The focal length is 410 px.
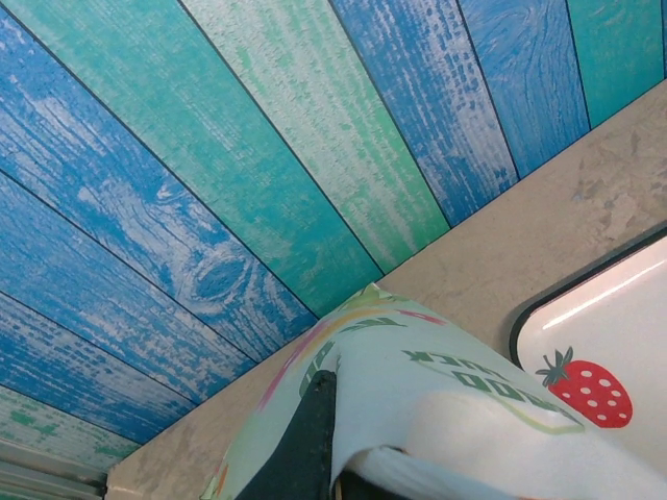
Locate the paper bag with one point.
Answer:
(417, 385)

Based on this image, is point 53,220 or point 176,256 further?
point 176,256

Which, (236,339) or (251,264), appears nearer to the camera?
(251,264)

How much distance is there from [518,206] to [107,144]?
38.9cm

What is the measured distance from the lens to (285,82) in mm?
341

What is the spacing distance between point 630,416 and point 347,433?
282 mm

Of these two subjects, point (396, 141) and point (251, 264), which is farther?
point (251, 264)

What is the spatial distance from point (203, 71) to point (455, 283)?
296 mm

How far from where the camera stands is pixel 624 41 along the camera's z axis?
40.8cm

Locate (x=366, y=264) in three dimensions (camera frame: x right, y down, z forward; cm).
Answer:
(3.5, 1.6, 46.7)

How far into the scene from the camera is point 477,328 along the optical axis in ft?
1.188

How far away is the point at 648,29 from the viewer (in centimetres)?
40.8

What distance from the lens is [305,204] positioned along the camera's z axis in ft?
1.335

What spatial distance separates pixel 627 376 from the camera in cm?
27.8

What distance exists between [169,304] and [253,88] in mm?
234

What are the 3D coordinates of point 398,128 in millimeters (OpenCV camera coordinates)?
(61, -117, 392)

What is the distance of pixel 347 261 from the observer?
458 mm

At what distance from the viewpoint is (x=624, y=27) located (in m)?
0.399
